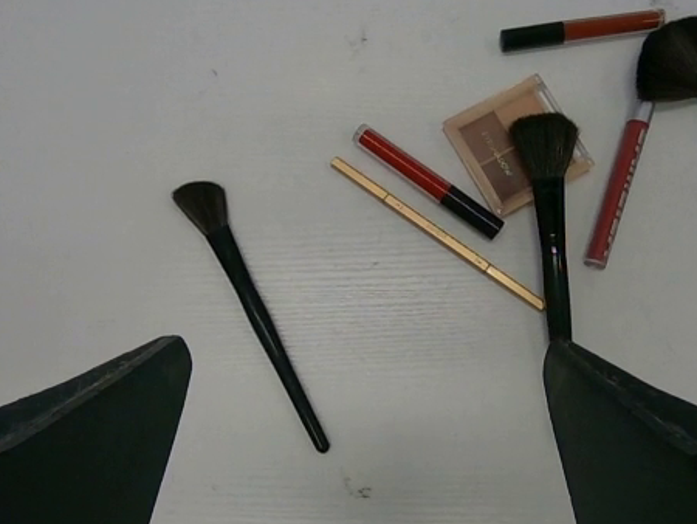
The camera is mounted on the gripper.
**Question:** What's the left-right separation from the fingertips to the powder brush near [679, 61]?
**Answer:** 17.8 centimeters to the right

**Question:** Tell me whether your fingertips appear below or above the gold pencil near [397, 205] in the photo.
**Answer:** below

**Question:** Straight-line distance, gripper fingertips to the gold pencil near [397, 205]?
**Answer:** 21.7 centimeters

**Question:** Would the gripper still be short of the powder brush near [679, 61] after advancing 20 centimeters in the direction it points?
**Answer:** yes

